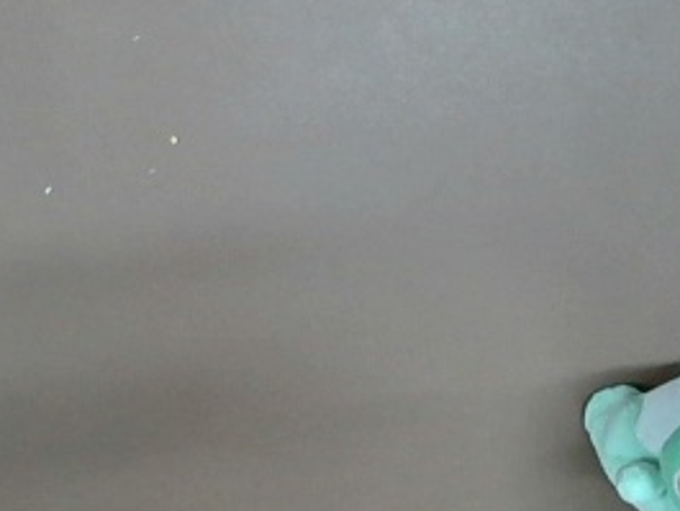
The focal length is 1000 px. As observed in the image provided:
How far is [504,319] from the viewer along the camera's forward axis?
0.603 m

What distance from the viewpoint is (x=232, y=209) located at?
589mm

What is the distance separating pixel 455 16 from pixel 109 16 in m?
0.201

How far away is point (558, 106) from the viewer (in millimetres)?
585

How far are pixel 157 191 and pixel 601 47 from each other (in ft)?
0.896

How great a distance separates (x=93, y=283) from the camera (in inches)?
23.35

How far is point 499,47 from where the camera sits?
579 mm

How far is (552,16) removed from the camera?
57.7 centimetres

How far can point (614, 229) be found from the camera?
59.6 centimetres

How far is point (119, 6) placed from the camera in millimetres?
570

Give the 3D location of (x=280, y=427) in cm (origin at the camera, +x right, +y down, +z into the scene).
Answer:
(-3.6, 10.5, 60.9)

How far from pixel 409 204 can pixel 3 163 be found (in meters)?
0.242

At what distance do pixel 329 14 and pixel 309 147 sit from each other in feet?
0.256

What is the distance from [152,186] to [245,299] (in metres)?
0.087

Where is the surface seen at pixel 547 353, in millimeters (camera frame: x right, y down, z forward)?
(125, 59, 606)

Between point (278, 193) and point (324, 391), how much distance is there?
12.3cm

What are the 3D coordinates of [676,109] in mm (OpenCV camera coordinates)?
(197, -86, 586)

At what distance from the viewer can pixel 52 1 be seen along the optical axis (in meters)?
0.568
